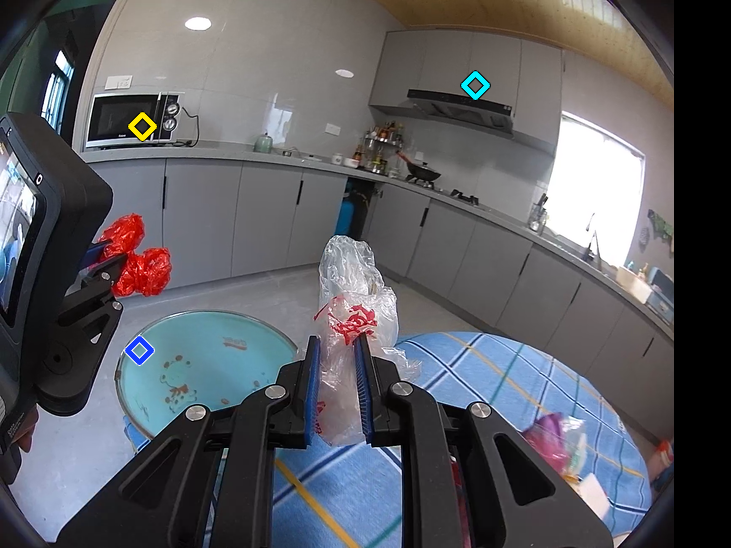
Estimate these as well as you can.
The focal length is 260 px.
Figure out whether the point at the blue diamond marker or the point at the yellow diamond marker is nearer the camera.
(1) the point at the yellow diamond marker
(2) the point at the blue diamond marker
2
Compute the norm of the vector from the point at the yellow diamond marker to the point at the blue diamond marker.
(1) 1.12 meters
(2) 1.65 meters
1
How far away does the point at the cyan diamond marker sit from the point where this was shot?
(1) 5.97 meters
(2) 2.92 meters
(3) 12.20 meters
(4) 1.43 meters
4
